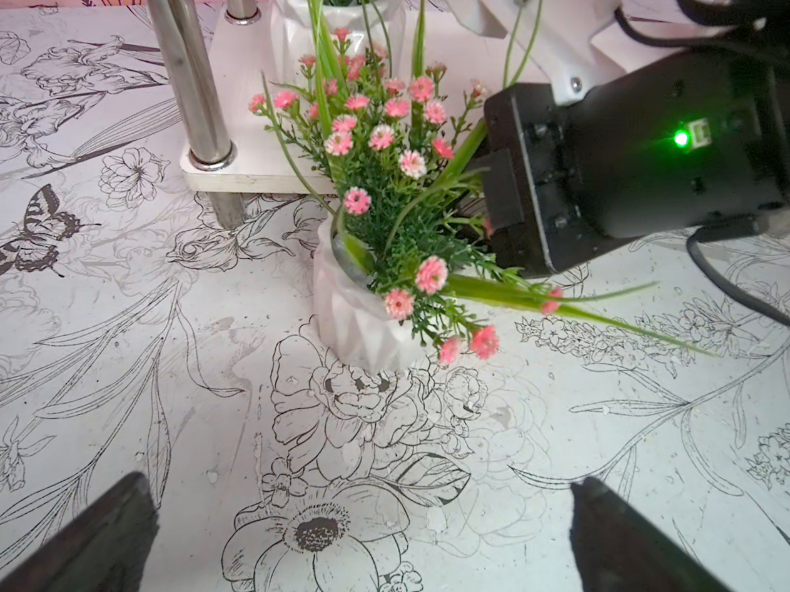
(1) I want to touch the metal leg at column 172, row 32. How should I move, in my own frame, in centimeters? Answer in JSON. Positive means left and up and forward.
Solution: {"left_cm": 9.3, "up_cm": 8.8, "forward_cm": 17.0}
(2) How much lateral travel brings the tool tip in line with the white pot at column 377, row 344, in centimeters? Answer in JSON. Use signs: + is left.
Solution: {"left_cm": -0.8}
(3) Tell me whether the jaws would still fall short of the white pot at column 377, row 344 once pushed 30 cm along their axis. Answer in JSON.
Solution: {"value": false}
